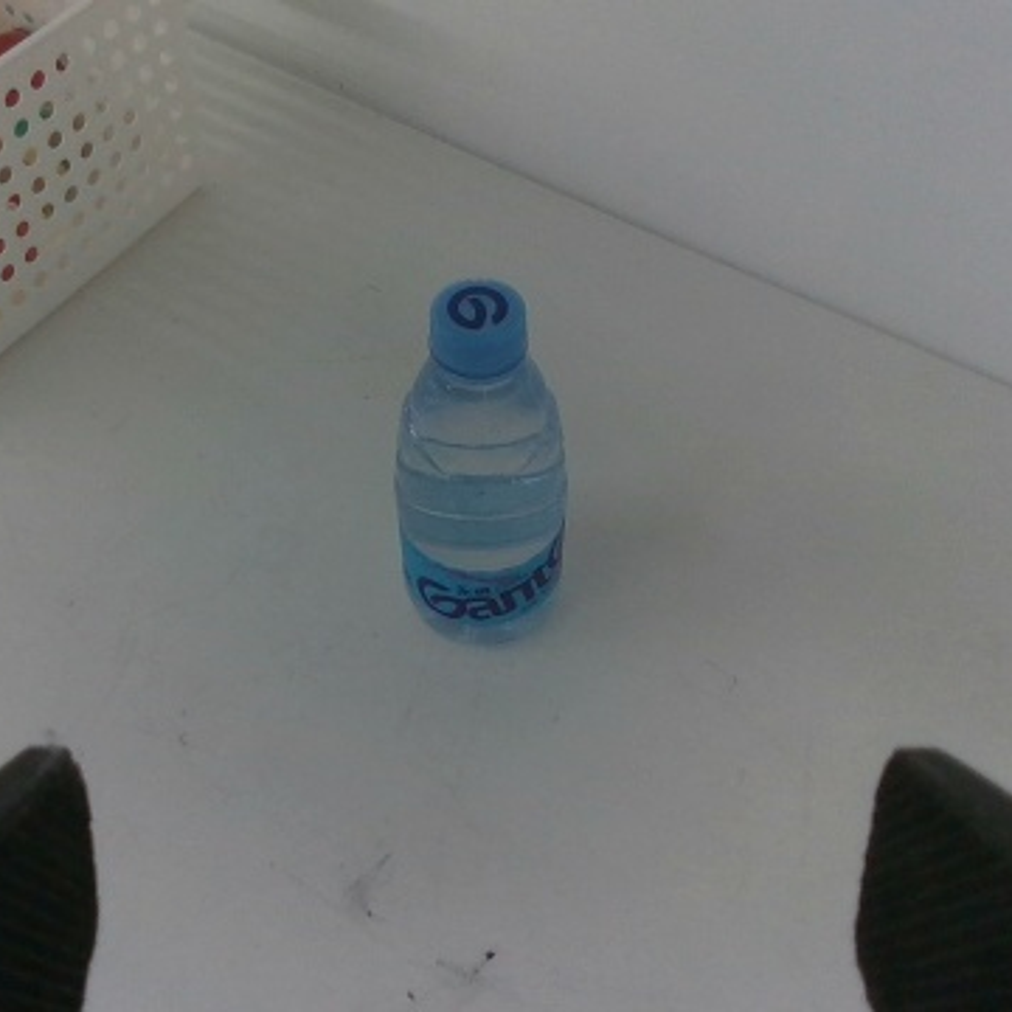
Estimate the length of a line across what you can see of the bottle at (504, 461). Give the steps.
True span ≈ 5.9 cm
Opposite edges: (397, 461), (563, 461)
Span in the image = 563 − 397 = 166 px
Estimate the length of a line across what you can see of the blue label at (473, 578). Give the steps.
True span ≈ 5.9 cm
Opposite edges: (410, 582), (559, 574)
Span in the image = √((559 − 410)² + (582 − 574)²) = 149 px
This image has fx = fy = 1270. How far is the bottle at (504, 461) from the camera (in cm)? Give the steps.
Depth = focal length × true span ÷ span in the image = 1270 × 5.9 ÷ 166 = 45.1 cm
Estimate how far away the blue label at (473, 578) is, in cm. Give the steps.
Depth = focal length × true span ÷ span in the image = 1270 × 5.9 ÷ 149 = 50.3 cm
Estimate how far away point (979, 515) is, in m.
0.552
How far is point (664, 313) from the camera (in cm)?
63.5
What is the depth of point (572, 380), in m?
0.609
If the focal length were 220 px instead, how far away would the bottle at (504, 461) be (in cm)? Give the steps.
Depth = focal length × true span ÷ span in the image = 220 × 5.9 ÷ 166 = 7.8 cm
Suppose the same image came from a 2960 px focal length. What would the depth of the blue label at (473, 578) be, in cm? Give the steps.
Depth = focal length × true span ÷ span in the image = 2960 × 5.9 ÷ 149 = 117.2 cm
